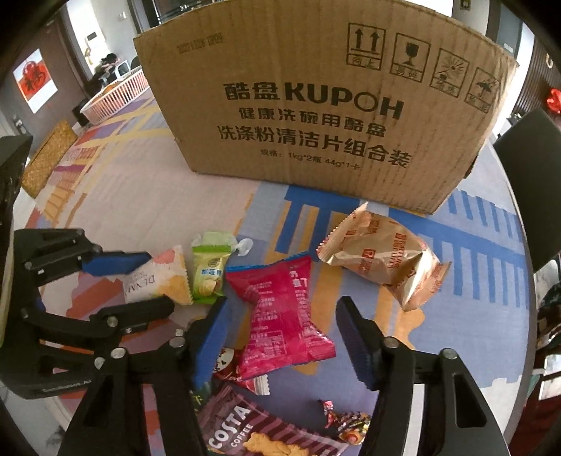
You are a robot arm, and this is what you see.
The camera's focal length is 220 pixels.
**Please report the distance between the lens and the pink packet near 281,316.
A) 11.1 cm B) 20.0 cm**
A)

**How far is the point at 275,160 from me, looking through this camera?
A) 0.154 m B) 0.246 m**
A)

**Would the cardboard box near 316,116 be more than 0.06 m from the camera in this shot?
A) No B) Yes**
B)

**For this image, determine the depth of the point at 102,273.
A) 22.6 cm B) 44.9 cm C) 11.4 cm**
C)

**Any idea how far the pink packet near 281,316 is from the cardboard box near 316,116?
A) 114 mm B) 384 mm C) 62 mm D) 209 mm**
A)

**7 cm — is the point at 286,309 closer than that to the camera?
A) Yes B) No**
B)

